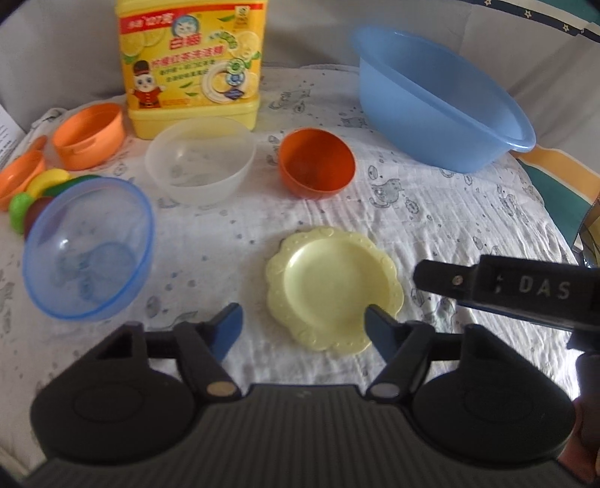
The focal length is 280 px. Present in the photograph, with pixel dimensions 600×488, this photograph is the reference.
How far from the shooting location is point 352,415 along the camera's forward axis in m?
0.05

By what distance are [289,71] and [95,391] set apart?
39.5 cm

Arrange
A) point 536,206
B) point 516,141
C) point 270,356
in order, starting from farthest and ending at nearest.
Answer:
point 536,206 > point 516,141 > point 270,356

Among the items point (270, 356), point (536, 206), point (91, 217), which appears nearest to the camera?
point (270, 356)

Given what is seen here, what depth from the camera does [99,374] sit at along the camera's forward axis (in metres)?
0.06

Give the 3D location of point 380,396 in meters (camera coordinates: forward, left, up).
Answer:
(0.058, -0.019, -0.038)

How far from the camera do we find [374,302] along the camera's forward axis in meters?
0.19

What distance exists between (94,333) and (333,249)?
18.5 cm

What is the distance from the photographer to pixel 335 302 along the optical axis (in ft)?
0.61

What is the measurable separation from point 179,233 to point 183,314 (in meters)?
0.07

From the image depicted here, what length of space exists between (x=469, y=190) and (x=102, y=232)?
382 millimetres

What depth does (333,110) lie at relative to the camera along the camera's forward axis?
33.7 centimetres

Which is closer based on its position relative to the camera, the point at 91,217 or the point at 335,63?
the point at 91,217

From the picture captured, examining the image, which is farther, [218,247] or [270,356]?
[218,247]

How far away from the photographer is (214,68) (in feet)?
0.70

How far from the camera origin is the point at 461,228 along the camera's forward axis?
24.7cm

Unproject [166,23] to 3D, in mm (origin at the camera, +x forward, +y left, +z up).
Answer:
(166, 119, 189)

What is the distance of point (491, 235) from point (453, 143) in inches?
4.19

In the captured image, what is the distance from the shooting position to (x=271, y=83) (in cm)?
32.6

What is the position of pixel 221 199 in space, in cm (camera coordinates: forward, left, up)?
(21.6, 6.5, 3.3)

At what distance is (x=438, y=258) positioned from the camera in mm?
222

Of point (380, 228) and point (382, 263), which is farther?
point (380, 228)

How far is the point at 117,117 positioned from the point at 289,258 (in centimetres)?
23.7
